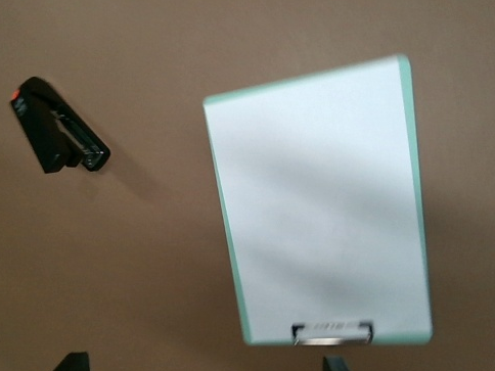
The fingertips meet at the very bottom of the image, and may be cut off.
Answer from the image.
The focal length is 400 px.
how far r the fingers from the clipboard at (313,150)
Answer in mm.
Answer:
319 mm from the fingertips.
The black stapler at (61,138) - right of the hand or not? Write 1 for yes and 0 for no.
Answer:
0
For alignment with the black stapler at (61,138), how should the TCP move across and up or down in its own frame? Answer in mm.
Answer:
Shift 185 mm to the left and 121 mm up.
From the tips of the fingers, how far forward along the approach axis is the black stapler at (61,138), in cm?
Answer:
Looks like 30.4 cm.
